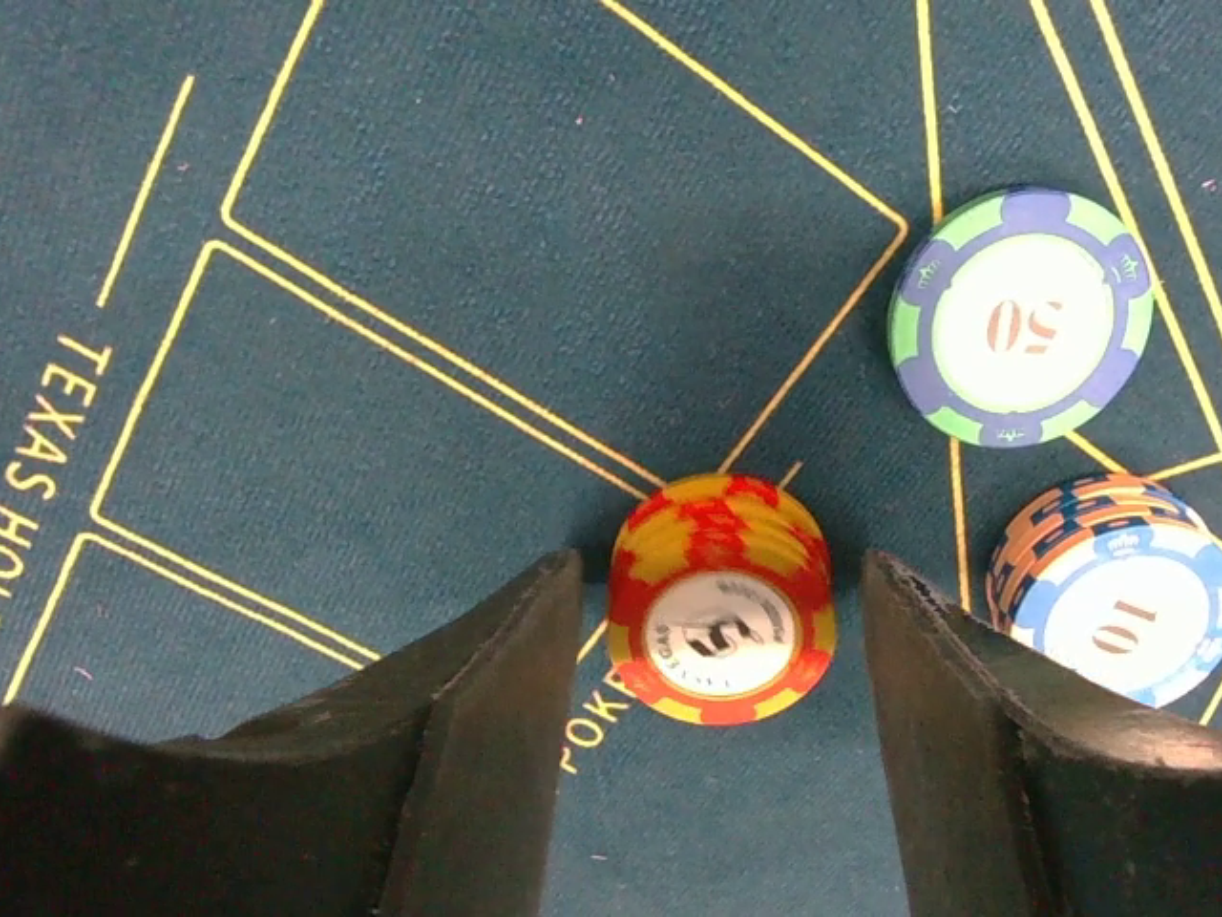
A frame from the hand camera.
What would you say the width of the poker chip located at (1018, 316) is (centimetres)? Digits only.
4.0
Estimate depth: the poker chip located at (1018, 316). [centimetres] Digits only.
12.5
